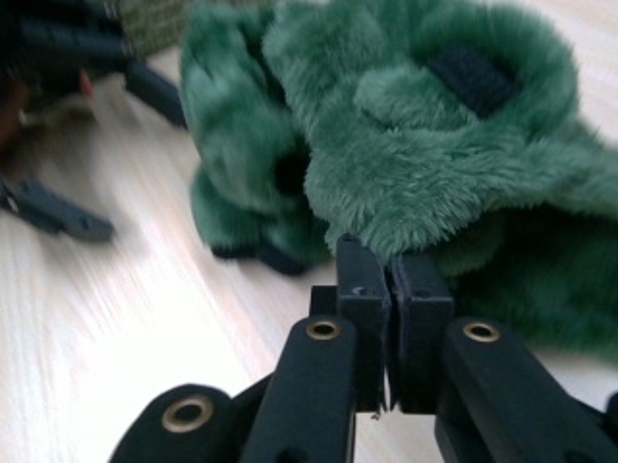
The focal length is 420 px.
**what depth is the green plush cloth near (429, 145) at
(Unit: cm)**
approx. 9.8 centimetres

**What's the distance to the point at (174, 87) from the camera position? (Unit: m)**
approx. 0.234 metres

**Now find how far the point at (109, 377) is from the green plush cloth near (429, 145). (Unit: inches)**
approx. 6.1 inches

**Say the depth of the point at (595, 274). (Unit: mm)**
approx. 144 millimetres

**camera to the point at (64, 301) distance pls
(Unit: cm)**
approx. 20.0 centimetres

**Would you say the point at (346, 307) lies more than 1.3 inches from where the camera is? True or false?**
true

